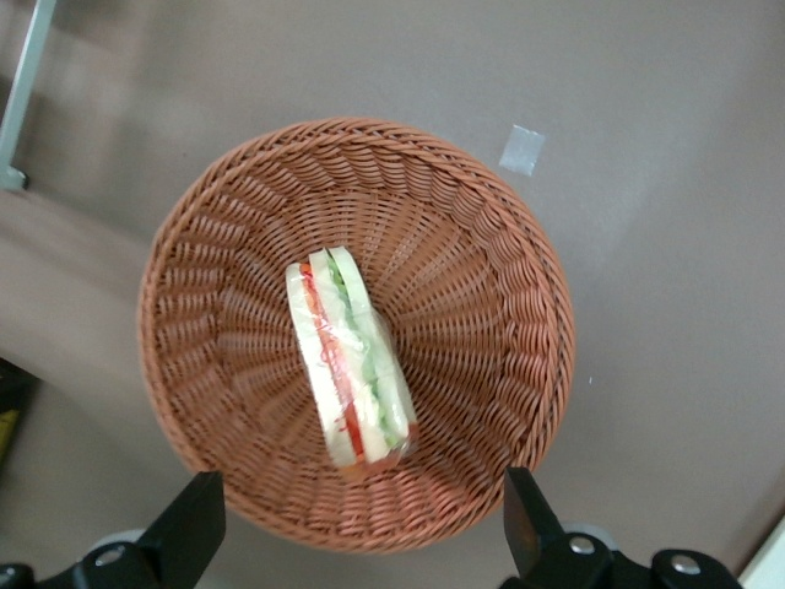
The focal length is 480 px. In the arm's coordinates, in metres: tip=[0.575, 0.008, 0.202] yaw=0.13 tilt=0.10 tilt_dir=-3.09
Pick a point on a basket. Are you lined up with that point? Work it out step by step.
Basket: at (490, 296)
Going straight down, the gripper lands at: (394, 359)
Gap right in the picture ≈ 0.062 m
Gap up in the picture ≈ 0.026 m
Picture right, in the arm's axes = (cos(yaw), sin(yaw)) = (cos(0.13), sin(0.13)) = (0.992, 0.130)
Picture up, in the arm's axes = (-sin(yaw), cos(yaw)) = (-0.130, 0.992)
Move = gap right · picture right + gap up · picture up = 0.062 · (0.992, 0.130) + 0.026 · (-0.130, 0.992) = (0.058, 0.034) m
New position = tip + move = (0.575, 0.008) + (0.058, 0.034) = (0.633, 0.042) m
Length of the move = √(0.058² + 0.034²) = 0.067 m
Lined up (within 0.02 m)? 0.067 ≥ 0.02, so no
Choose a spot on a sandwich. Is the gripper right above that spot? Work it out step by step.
Sandwich: at (348, 360)
Going straight down, the gripper lands at: (394, 359)
Gap right in the picture ≈ -0.025 m
Gap up in the picture ≈ 0.002 m
Picture right, in the arm's axes = (cos(yaw), sin(yaw)) = (cos(0.13), sin(0.13)) = (0.992, 0.130)
Picture up, in the arm's axes = (-sin(yaw), cos(yaw)) = (-0.130, 0.992)
Move = gap right · picture right + gap up · picture up = -0.025 · (0.992, 0.130) + 0.002 · (-0.130, 0.992) = (-0.025, -0.001) m
New position = tip + move = (0.575, 0.008) + (-0.025, -0.001) = (0.550, 0.007) m
Length of the move = √((-0.025)² + (-0.001)²) = 0.025 m
Lined up (within 0.02 m)? 0.025 ≥ 0.02, so no
